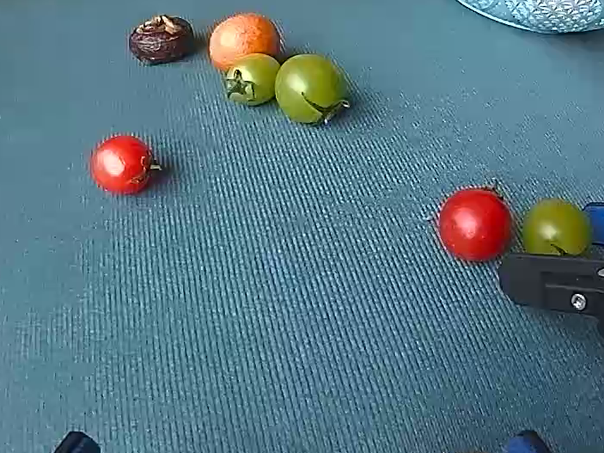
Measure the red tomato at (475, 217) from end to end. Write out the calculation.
True size ≈ 2.8 cm
Endpoints: (475, 187), (475, 261)
Apparent size = 261 - 187 = 74 px
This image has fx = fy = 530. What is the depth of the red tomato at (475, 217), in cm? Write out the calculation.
Distance from the camera = focal length · true size / apparent size = 530 · 2.8 / 74 = 20.1 cm
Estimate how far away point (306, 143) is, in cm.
24.5
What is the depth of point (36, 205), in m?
0.22
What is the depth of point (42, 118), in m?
0.26
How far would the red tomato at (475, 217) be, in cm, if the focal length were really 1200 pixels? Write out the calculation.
Distance from the camera = focal length · true size / apparent size = 1200 · 2.8 / 74 = 45.4 cm
